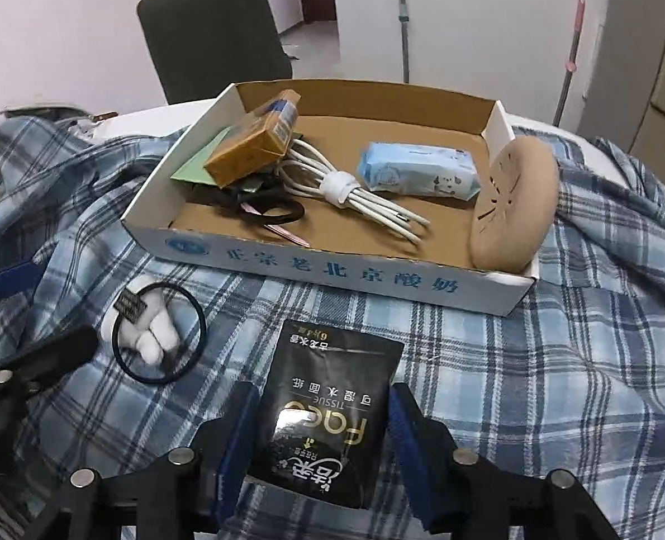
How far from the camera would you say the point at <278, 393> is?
Roughly 11.6 centimeters.
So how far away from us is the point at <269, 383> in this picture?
Roughly 11.9 centimeters.
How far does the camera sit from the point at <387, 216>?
Roughly 20.3 centimeters.
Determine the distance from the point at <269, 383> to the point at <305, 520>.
Roughly 7.0 centimeters.
